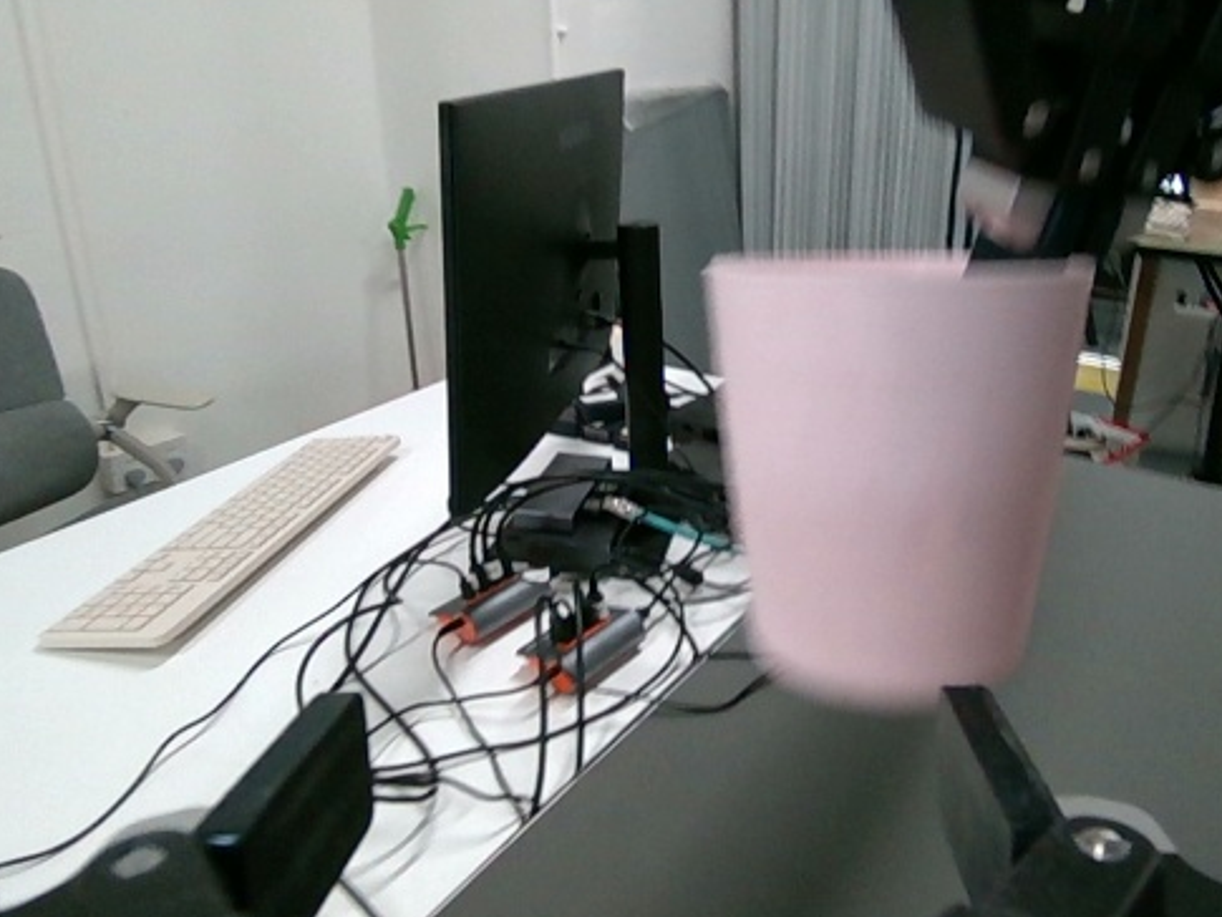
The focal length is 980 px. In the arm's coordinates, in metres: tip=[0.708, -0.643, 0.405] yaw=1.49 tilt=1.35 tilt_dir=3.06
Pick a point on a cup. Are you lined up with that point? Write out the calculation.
Cup: at (893, 472)
Where the gripper would land, going straight down: below the image
Gap right in the image ≈ 0.047 m
Gap up in the image ≈ 0.058 m
Image right, in the arm's axes = (cos(yaw), sin(yaw)) = (cos(1.49), sin(1.49)) = (0.081, 0.997)
Image up, in the arm's axes = (-sin(yaw), cos(yaw)) = (-0.997, 0.081)
Move = gap right × image right + gap up × image up = 0.047 × (0.081, 0.997) + 0.058 × (-0.997, 0.081) = (-0.054, 0.052) m
Target = tip + move = (0.708, -0.643) + (-0.054, 0.052) = (0.654, -0.591) m
Distance to move = √((-0.054)² + 0.052²) = 0.075 m
Lined up (within 0.02 m)? 0.075 ≥ 0.02, so no
